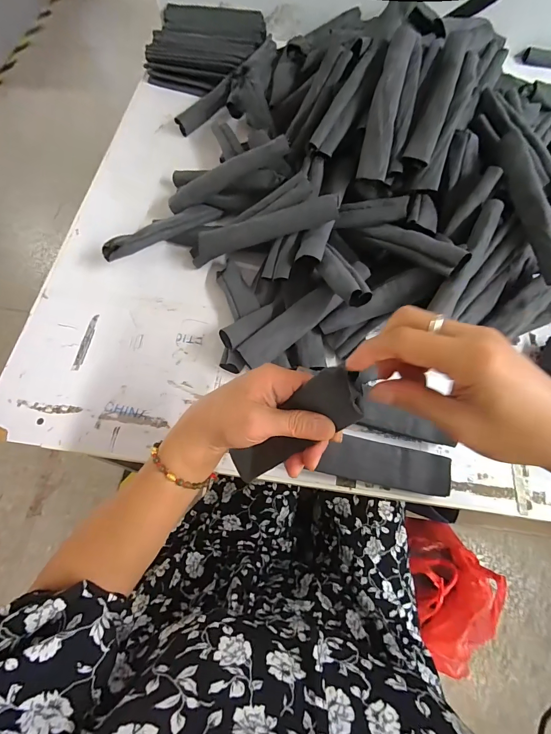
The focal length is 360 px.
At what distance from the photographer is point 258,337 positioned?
430mm

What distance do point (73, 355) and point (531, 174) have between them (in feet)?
1.922

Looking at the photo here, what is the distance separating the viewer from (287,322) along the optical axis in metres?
0.433

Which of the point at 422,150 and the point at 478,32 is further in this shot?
the point at 478,32

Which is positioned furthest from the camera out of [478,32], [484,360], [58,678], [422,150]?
[478,32]

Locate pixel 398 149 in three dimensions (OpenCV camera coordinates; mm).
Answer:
(151, -267, 440)

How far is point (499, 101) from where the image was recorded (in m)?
0.474

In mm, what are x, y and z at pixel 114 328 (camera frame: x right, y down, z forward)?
(-214, -52, 478)

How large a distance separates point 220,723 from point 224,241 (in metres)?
0.460

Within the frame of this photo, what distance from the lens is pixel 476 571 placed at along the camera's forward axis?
854 millimetres

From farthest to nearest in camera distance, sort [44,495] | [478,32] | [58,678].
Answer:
[44,495]
[478,32]
[58,678]

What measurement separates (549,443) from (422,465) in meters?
0.209

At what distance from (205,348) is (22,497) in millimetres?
1013

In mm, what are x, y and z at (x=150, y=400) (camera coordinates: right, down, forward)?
(-154, 41, 440)

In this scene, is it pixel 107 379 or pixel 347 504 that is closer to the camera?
pixel 107 379

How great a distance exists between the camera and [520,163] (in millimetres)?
411

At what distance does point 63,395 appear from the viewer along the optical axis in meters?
0.444

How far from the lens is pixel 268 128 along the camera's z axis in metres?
0.547

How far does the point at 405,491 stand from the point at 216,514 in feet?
0.956

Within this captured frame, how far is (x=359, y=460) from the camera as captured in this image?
1.328 ft

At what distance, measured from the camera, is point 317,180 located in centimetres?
47.8

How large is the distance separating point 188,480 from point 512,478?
351 millimetres

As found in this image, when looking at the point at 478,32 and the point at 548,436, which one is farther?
the point at 478,32
